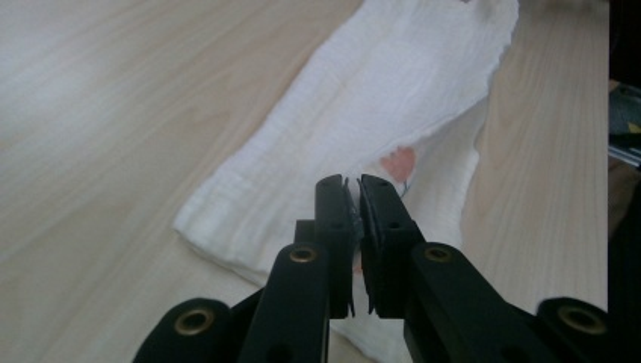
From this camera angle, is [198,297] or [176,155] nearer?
[198,297]

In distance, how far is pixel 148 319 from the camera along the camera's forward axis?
0.145 metres

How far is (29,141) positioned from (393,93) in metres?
0.228

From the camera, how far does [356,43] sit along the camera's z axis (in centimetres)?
25.9

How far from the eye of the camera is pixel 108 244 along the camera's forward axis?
0.160m

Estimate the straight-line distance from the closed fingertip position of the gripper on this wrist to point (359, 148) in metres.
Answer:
0.097

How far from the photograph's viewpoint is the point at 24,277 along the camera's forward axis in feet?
0.486

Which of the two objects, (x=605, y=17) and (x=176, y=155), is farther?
(x=605, y=17)

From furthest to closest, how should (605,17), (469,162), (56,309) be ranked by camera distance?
(605,17)
(469,162)
(56,309)

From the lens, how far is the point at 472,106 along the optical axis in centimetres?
22.8

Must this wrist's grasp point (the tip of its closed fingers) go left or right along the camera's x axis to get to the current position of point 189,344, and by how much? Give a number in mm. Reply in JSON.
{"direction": "left", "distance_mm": 30}

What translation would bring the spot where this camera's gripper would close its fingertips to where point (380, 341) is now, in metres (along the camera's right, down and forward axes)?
(0.018, 0.066, 0.037)

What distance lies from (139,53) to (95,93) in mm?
46

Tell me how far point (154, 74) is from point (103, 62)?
0.125ft

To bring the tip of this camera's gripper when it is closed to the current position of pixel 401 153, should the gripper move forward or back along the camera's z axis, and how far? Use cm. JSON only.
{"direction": "forward", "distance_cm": 6.4}

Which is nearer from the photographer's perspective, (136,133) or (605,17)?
(136,133)

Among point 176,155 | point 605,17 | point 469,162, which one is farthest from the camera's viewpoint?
point 605,17

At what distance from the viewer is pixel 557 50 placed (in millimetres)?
301

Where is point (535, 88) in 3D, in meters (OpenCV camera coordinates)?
(0.176, -0.076, 0.266)

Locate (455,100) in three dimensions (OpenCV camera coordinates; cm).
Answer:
(9.0, -5.4, 21.8)

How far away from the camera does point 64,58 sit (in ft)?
0.739

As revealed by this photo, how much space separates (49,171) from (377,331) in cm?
19.1

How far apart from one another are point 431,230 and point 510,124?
0.117 metres

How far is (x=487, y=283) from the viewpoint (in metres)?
0.062

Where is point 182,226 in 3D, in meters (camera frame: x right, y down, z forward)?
(-0.071, 0.023, 0.168)

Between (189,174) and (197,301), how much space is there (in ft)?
0.450

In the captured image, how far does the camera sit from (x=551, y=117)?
0.250m
